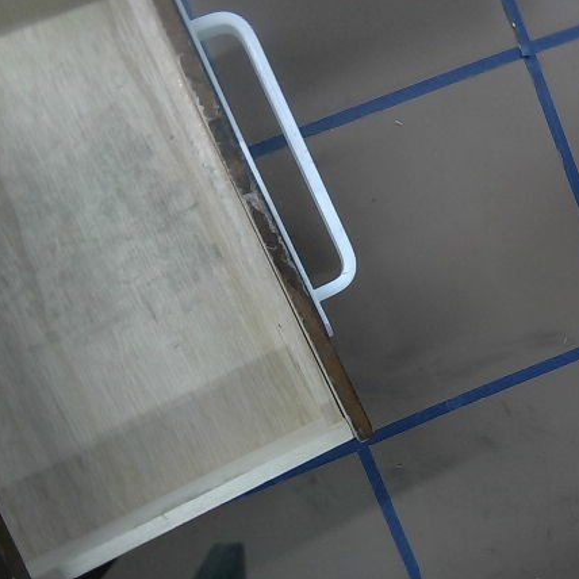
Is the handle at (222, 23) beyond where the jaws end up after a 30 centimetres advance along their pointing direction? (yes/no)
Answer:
No
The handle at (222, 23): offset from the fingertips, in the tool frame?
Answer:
10.1 centimetres to the left, then 19.9 centimetres up, then 19.5 centimetres forward
